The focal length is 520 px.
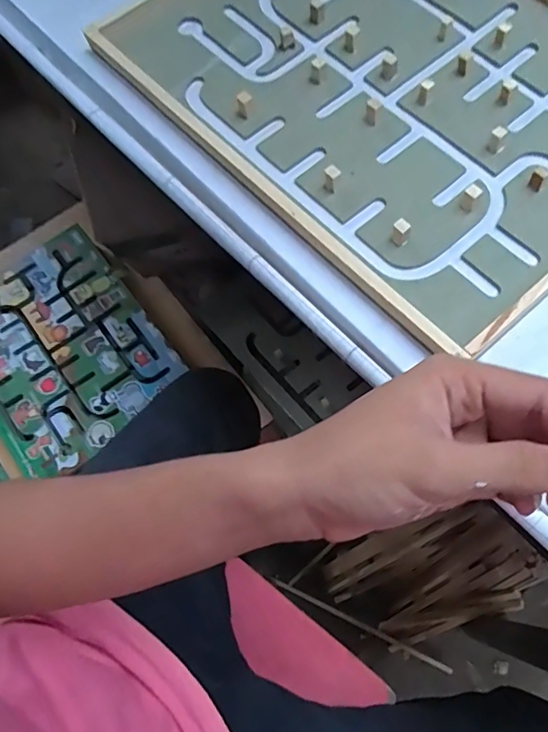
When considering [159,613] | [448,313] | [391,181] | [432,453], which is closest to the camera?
[432,453]

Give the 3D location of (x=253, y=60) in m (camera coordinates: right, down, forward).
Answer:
(-0.012, -0.239, 0.458)

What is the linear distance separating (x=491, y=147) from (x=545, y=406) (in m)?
0.255

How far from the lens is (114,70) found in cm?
45.9

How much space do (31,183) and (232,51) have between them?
3.982 feet

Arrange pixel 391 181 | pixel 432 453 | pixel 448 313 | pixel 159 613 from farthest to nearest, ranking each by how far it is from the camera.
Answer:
pixel 159 613 → pixel 391 181 → pixel 448 313 → pixel 432 453

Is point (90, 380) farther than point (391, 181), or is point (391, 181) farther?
point (90, 380)

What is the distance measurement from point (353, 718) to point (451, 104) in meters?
0.521

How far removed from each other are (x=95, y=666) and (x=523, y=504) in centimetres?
33.6

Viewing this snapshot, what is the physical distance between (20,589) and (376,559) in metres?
0.679

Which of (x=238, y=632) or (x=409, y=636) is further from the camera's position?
(x=409, y=636)

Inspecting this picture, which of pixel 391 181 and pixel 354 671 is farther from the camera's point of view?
pixel 354 671

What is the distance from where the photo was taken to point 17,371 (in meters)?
0.963

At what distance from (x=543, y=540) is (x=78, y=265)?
948 mm

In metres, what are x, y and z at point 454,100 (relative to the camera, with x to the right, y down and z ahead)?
(0.140, -0.198, 0.411)

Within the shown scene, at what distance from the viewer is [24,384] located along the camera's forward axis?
0.951 m

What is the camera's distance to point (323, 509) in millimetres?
204

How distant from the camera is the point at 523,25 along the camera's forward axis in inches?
16.94

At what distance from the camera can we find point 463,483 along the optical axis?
0.583 ft

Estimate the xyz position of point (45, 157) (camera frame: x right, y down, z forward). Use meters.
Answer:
(-0.579, -0.527, 1.541)

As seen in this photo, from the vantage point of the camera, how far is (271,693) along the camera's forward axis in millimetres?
428

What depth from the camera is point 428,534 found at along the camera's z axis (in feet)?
2.492

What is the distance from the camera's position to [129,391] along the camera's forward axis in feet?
2.992
